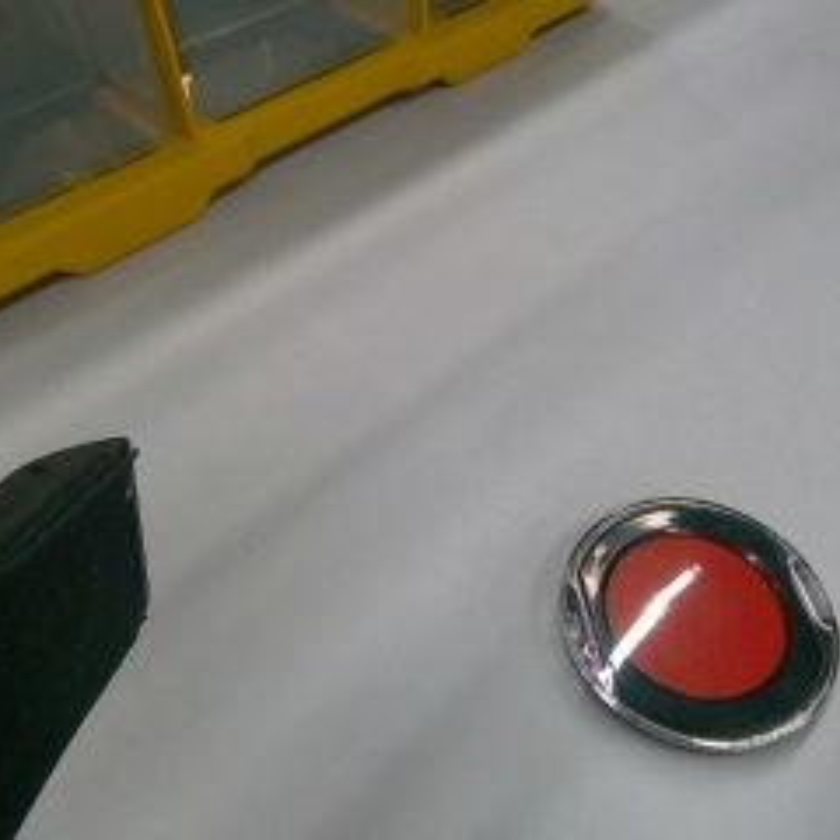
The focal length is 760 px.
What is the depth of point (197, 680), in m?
0.174
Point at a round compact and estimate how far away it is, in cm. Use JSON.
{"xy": [701, 624], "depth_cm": 17.3}
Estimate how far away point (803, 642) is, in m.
0.170
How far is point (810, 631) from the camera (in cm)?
17.2
